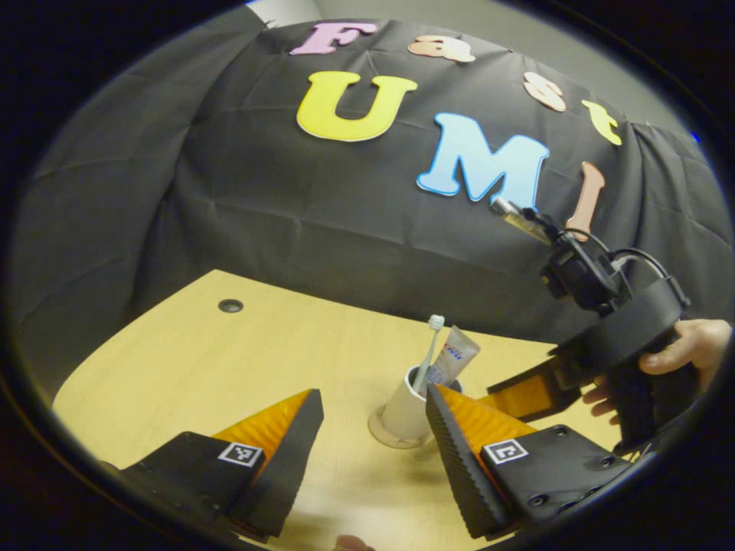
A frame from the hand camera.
Comparing how far the spot at (327, 259) and the round coaster located at (396, 441) are from the camera, the farther is the spot at (327, 259).
Between the spot at (297, 233) and the spot at (296, 415), the nearer to the camera turns out to be the spot at (296, 415).
A string stretched from the round coaster located at (396, 441) to the spot at (234, 192) would measure 853 mm.
The distance between the lens and the spot at (234, 192) is 678 mm.
